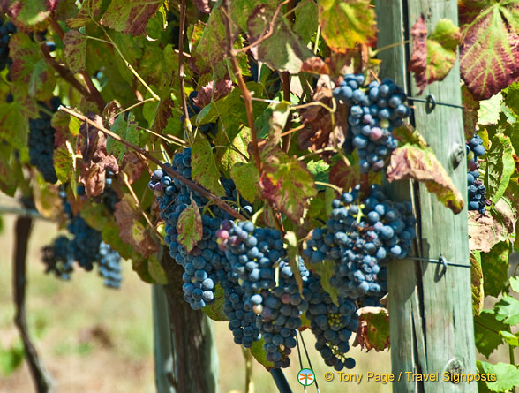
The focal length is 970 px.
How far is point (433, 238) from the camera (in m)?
1.005
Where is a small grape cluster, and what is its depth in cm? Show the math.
Location: (205, 249)
Opposite edges: (176, 154), (208, 304)
Size in pixels = √((208 − 176)² + (304 − 154)²) = 153 px
Actual size ≈ 17.2 cm
Depth = focal length × actual size / size in pixels = 970 × 17.2 / 153 = 109.0 cm
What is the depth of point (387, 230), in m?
0.967
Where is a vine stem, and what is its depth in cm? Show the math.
Location: (157, 162)
Opposite edges: (62, 105), (245, 218)
Size in pixels = √((245 − 62)² + (218 − 105)²) = 215 px
Actual size ≈ 23.9 cm
Depth = focal length × actual size / size in pixels = 970 × 23.9 / 215 = 107.8 cm
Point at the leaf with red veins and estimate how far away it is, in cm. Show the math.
Location: (94, 157)
Opposite edges: (91, 112), (96, 195)
Size in pixels = √((96 − 91)² + (195 − 112)²) = 83 px
Actual size ≈ 10.5 cm
Depth = focal length × actual size / size in pixels = 970 × 10.5 / 83 = 122.7 cm
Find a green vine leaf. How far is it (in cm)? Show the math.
Location: (424, 174)
Opposite edges: (394, 151), (463, 203)
Size in pixels = √((463 − 394)² + (203 − 151)²) = 86 px
Actual size ≈ 8.6 cm
Depth = focal length × actual size / size in pixels = 970 × 8.6 / 86 = 97.0 cm
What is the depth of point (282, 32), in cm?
100.3
